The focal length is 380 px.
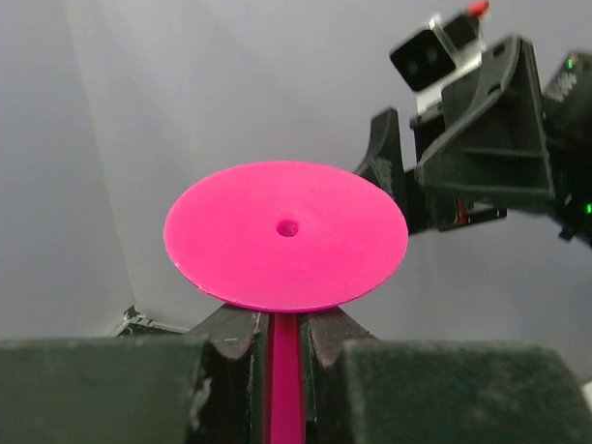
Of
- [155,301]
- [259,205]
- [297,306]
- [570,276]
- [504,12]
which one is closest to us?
[297,306]

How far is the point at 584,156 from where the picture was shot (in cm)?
27.8

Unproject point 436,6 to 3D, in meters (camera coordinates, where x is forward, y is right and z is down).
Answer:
(0.500, 0.186, -0.285)

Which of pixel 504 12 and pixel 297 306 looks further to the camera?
pixel 504 12

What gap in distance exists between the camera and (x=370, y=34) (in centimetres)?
53.7

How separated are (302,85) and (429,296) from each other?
0.445 metres

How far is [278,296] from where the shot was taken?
9.5cm

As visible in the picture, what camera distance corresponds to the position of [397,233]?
0.113 m

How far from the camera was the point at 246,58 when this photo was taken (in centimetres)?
59.7

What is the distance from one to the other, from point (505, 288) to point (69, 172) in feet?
2.771

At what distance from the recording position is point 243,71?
0.607 metres

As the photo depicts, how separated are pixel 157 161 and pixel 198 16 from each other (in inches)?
11.12

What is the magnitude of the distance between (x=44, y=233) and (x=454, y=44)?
737mm

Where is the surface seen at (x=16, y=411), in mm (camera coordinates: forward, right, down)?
(29, -22, 15)

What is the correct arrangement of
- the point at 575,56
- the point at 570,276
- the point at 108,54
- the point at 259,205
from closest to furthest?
the point at 259,205, the point at 575,56, the point at 570,276, the point at 108,54

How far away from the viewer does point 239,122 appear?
2.138ft

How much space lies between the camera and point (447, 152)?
18.3cm

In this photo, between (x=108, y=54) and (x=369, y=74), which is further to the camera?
(x=108, y=54)

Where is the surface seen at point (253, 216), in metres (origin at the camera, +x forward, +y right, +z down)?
(0.120, -0.013, -0.002)

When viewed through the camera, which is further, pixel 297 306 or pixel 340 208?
pixel 340 208

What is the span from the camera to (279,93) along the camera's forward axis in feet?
1.993

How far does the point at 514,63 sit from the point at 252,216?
0.185 m

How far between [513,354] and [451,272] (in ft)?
2.303
